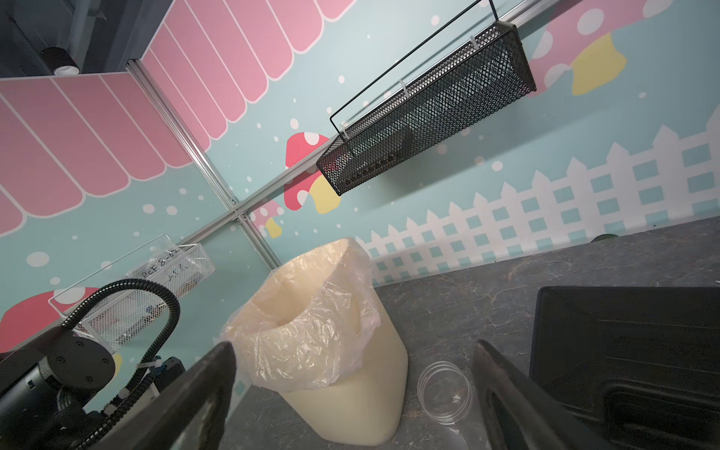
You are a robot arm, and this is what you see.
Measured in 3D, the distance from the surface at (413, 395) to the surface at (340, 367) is 0.23 m.
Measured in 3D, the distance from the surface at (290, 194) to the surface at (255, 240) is 0.25 m.
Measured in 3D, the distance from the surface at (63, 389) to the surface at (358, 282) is 0.30 m.
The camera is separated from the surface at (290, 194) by 0.82 m.
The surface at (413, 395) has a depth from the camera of 0.44 m.
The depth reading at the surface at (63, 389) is 0.21 m.
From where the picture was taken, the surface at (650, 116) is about 0.43 m away.
